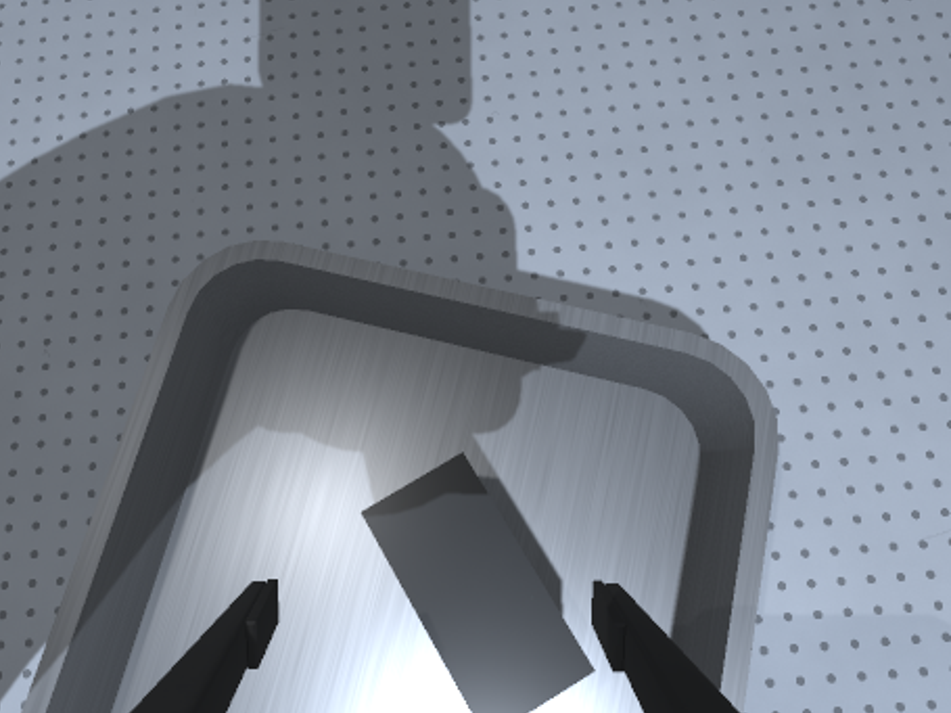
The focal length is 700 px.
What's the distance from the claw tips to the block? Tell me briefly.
The gap is 4.0 in.
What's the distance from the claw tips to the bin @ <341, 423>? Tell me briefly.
The gap is 7.1 in.
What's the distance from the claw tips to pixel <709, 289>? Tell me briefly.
The gap is 9.6 in.
